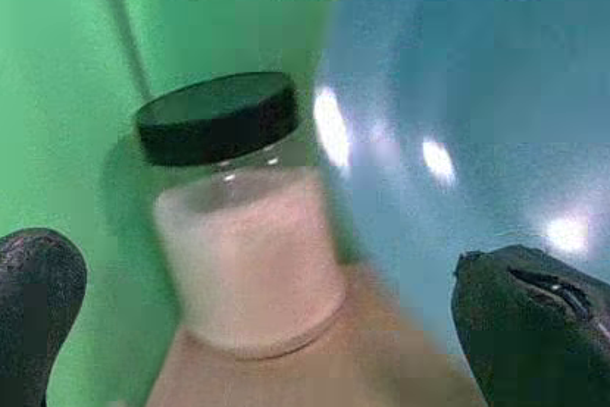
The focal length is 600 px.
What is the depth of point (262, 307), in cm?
37.5
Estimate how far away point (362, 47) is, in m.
0.238
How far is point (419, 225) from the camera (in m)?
0.227
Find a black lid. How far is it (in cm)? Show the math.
Location: (218, 125)
Edges: (141, 139), (296, 100)
Apparent size = √((296 − 141)² + (139 − 100)²) = 160 px
Physical size ≈ 9.4 cm
Depth = focal length × physical size ÷ apparent size = 600 × 9.4 ÷ 160 = 35.2 cm
